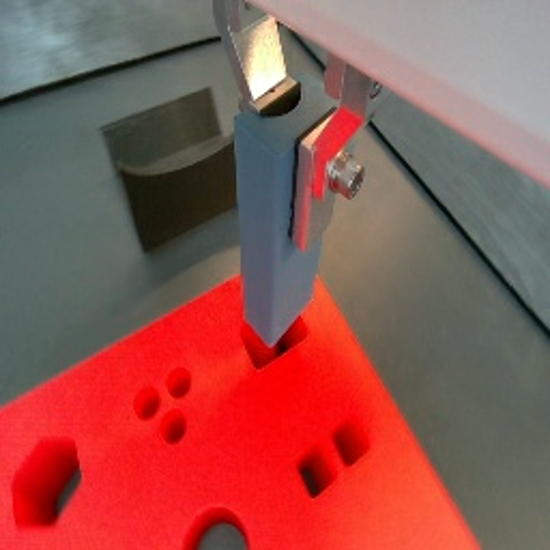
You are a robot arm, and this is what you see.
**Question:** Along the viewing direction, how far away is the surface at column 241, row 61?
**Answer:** 11.6 centimetres.

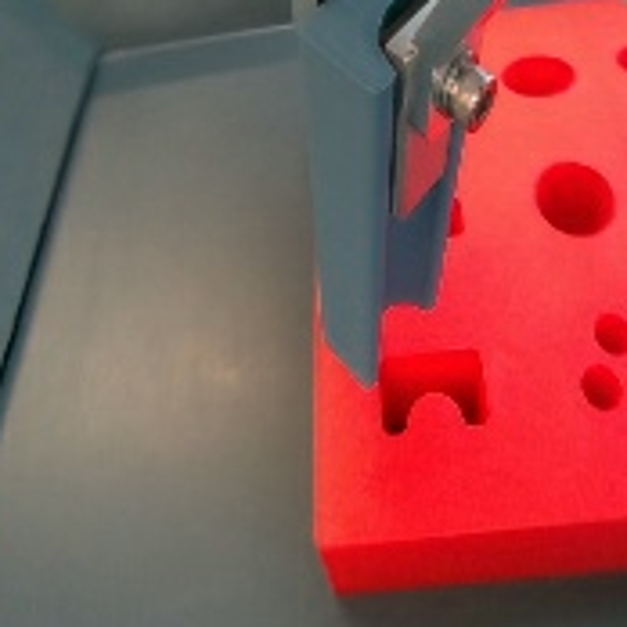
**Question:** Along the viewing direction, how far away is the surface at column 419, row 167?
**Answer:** 13.5 centimetres.

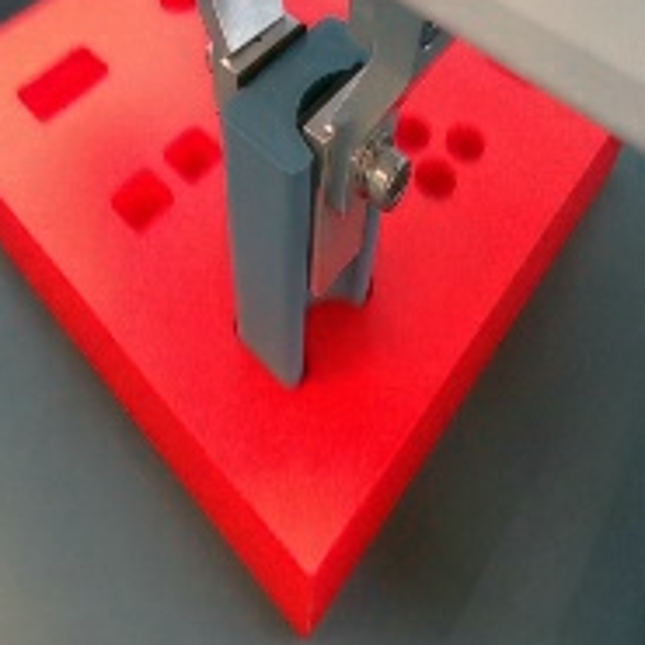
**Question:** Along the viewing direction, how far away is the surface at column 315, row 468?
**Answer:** 14.8 centimetres.

